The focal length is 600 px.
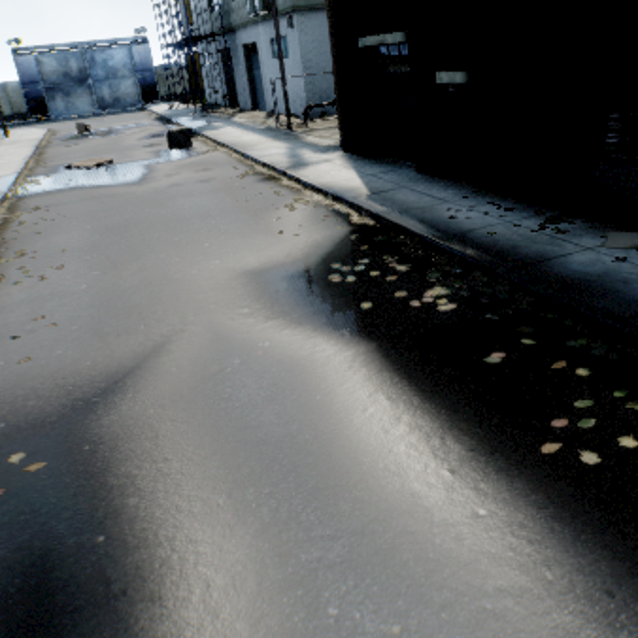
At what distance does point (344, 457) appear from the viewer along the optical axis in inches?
206

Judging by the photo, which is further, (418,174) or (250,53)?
(250,53)

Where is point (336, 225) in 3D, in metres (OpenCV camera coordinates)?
(0.37, -1.90, 11.75)

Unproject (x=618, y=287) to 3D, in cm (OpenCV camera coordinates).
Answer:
(361, -41, 714)

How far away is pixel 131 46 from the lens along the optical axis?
179 feet

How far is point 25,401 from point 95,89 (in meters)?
55.9

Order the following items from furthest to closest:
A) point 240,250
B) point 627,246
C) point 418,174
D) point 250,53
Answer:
point 250,53
point 418,174
point 240,250
point 627,246

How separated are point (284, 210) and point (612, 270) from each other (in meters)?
7.55

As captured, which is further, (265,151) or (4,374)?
(265,151)

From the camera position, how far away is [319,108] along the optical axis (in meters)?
27.8

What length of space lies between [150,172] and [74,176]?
3.12 meters

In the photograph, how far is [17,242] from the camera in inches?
528

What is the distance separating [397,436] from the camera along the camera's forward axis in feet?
17.7

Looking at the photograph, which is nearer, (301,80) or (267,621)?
(267,621)

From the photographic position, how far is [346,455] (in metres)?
5.26

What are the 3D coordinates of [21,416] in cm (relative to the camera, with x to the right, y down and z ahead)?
(-308, 97, 655)

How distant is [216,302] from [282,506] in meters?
4.49

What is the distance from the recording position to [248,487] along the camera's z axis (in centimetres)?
505

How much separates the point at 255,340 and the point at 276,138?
57.5 ft

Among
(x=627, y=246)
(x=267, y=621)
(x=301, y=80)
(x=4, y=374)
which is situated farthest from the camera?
(x=301, y=80)

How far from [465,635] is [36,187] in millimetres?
20186

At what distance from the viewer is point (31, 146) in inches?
1226

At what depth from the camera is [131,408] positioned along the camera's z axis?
6405mm
